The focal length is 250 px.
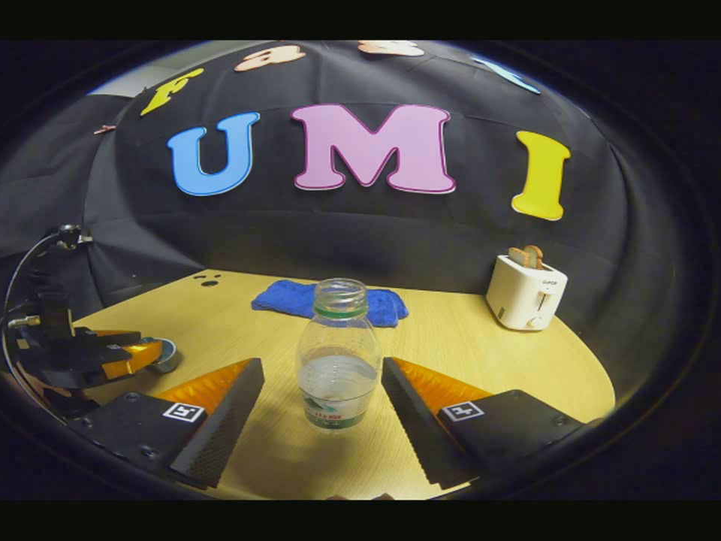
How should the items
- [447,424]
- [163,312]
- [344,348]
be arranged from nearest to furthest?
[447,424]
[344,348]
[163,312]

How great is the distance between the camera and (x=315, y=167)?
0.525 meters

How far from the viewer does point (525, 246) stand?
528 mm

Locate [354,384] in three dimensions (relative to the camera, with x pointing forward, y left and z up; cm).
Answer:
(15.9, 0.2, -9.5)

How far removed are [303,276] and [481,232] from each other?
0.507 metres

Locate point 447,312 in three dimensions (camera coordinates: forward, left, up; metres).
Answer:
(0.521, -0.206, -0.109)

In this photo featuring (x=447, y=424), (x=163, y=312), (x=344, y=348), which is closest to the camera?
(x=447, y=424)

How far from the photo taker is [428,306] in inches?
21.72

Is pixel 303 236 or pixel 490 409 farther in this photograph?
pixel 303 236

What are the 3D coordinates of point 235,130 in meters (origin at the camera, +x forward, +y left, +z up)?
(0.488, 0.327, 0.454)

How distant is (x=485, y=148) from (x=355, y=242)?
445mm

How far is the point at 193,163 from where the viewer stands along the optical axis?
52.7cm

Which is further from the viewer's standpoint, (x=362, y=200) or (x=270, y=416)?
(x=362, y=200)

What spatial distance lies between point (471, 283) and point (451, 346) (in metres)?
0.284

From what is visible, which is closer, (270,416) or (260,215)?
(270,416)

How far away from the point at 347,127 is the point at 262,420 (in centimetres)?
65.7

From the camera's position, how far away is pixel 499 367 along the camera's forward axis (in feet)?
1.043

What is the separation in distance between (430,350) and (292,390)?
23.9cm

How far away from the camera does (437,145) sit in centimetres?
47.3

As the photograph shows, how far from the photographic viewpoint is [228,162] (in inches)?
20.77

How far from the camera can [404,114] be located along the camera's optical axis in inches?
17.74

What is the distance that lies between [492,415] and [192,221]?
850 mm

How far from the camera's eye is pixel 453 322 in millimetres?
477
